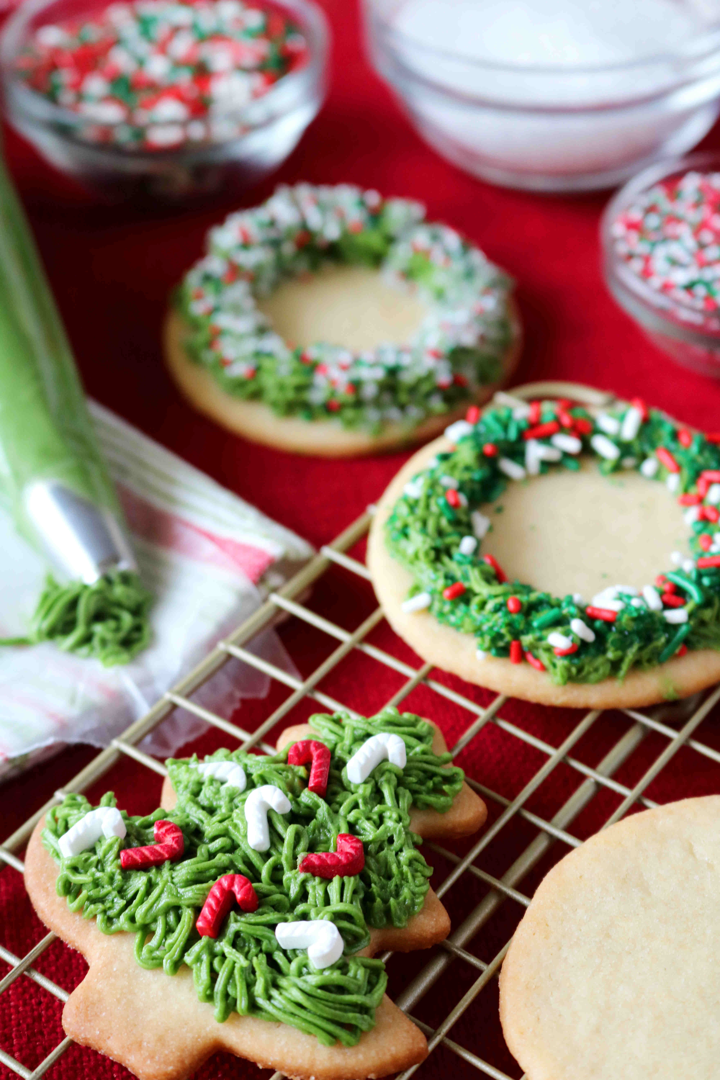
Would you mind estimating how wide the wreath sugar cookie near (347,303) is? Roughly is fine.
approx. 0.08 metres
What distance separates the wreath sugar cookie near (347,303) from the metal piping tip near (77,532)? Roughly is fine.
approx. 0.10 metres
